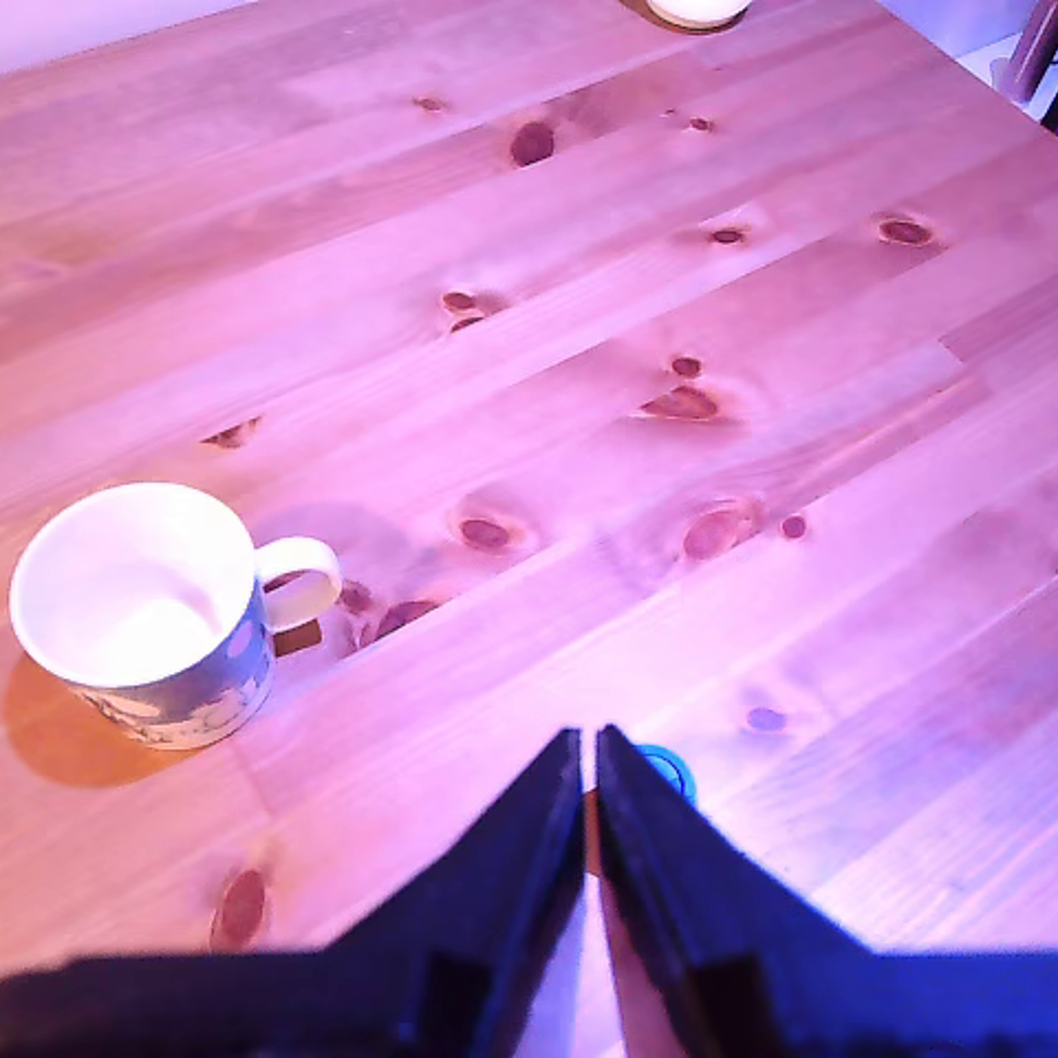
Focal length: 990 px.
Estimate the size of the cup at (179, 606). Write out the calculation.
Actual span ~ 9.9 cm
Edge pixels: (55, 518), (271, 671)
Span in the image = sqrt((271 - 55)**2 + (671 - 518)**2) = 265 px
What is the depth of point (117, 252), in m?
0.545
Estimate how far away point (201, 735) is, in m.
0.395
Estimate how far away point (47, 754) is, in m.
0.401
